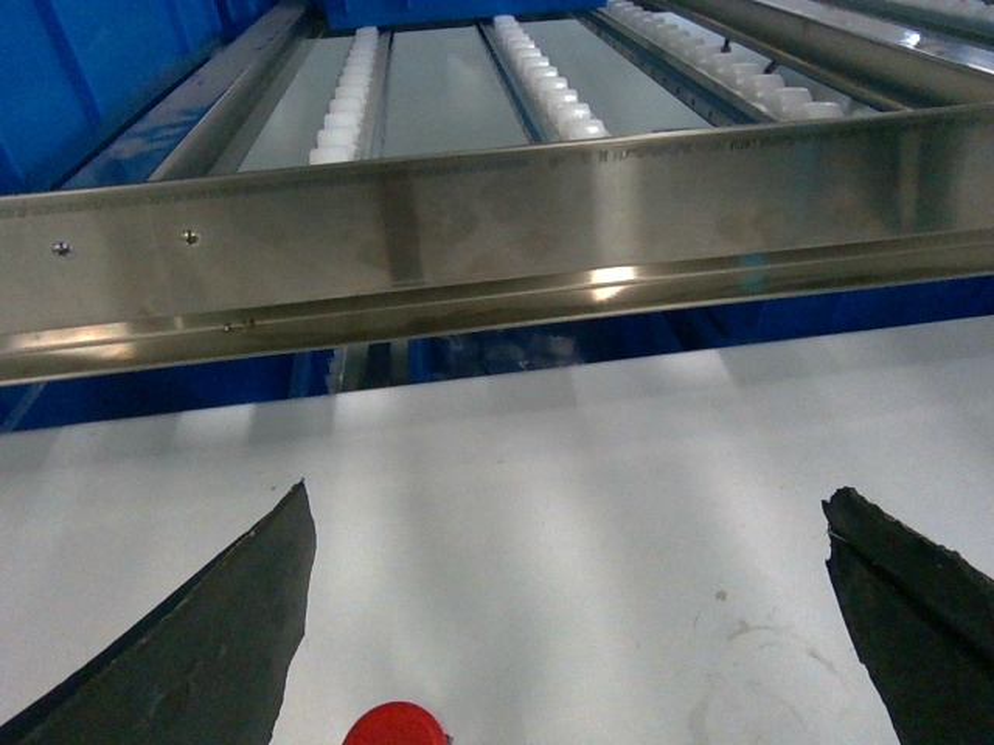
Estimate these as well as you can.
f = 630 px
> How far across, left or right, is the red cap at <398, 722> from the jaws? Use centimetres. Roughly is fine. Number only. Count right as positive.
-5
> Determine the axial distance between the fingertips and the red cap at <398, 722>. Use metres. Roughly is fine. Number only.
0.05
